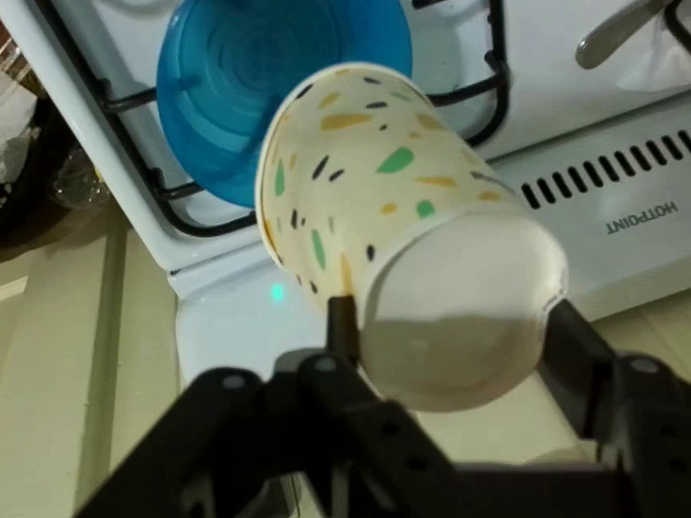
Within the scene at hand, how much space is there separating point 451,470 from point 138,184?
1.009 ft

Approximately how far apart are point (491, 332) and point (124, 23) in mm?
266

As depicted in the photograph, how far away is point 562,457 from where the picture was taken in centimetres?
33.8

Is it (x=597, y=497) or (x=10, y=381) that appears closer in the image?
(x=597, y=497)

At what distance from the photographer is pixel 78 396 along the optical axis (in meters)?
0.45

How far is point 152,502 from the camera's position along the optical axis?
8.4 cm

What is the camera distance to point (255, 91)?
30.6 cm

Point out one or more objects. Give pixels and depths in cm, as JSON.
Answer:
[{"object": "cup", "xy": [382, 173], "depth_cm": 16.4}, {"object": "bowl", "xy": [212, 100], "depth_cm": 29.9}]

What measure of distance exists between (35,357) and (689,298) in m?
0.51

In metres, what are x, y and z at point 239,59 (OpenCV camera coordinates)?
(-0.053, -0.099, 0.295)

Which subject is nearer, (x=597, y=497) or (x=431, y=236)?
(x=597, y=497)

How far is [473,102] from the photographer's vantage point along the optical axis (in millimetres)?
381

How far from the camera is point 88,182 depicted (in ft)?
1.65

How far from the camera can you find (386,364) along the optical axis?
15.5cm

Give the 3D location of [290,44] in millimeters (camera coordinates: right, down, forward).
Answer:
(-27, -107, 298)

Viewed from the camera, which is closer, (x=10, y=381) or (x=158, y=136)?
(x=158, y=136)

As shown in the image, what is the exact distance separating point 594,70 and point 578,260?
0.12 meters

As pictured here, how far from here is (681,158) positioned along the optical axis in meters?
0.39
